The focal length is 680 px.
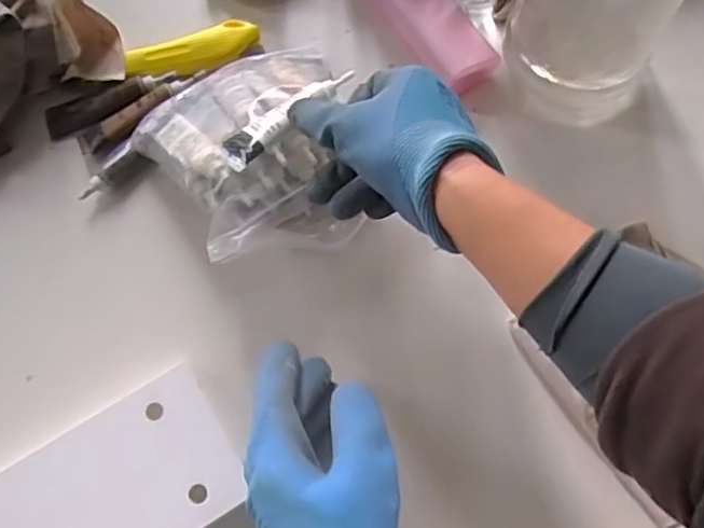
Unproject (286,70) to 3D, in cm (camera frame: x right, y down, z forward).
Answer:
(-4.9, -14.3, 50.0)

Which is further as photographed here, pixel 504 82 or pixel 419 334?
pixel 504 82

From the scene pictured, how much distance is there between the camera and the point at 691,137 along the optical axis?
0.529 metres

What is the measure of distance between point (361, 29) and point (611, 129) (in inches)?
8.40

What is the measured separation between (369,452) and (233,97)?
263 mm

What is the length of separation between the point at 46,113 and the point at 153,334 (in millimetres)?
210

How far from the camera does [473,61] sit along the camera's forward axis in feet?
1.706

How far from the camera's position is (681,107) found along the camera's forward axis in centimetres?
53.5

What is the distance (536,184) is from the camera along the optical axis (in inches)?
20.54

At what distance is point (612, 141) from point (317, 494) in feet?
1.131

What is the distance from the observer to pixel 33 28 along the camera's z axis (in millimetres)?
503

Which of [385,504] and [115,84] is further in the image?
[115,84]

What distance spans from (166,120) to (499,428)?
0.310 m

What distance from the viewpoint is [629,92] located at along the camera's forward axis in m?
0.539

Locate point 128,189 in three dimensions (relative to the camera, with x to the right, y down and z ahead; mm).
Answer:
(-168, -56, 507)

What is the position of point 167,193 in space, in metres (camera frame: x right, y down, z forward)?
(-0.138, -0.053, 0.504)

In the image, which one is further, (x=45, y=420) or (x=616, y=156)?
(x=616, y=156)

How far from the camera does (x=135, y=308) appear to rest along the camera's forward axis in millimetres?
482

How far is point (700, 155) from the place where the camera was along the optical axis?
1.717ft

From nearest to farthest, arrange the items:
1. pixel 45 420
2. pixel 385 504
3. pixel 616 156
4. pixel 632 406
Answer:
pixel 632 406, pixel 385 504, pixel 45 420, pixel 616 156

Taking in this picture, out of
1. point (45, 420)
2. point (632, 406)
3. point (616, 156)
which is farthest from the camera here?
point (616, 156)

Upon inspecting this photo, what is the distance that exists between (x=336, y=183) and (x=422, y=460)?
7.24 inches

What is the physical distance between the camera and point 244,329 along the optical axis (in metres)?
0.471
